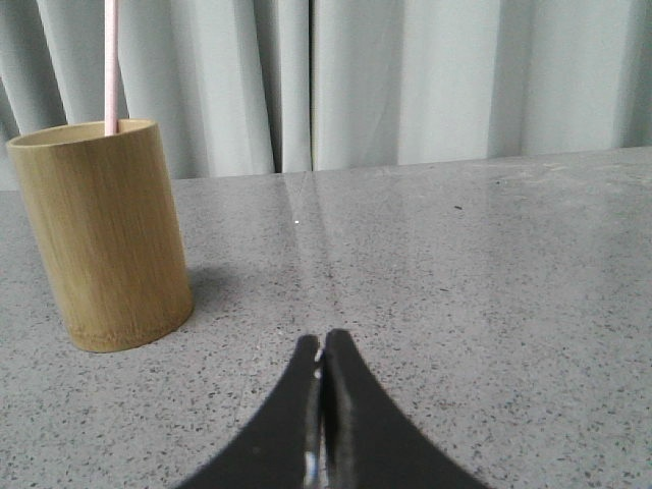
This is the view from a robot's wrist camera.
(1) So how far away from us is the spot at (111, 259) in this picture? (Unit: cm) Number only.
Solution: 28.6
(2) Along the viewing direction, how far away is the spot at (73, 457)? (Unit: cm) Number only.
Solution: 23.0
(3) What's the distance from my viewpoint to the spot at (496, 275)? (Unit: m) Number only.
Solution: 0.361
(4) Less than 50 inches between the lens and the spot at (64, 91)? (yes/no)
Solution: yes
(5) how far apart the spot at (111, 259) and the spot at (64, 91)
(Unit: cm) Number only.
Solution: 48.7
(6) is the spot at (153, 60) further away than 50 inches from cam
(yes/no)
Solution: no
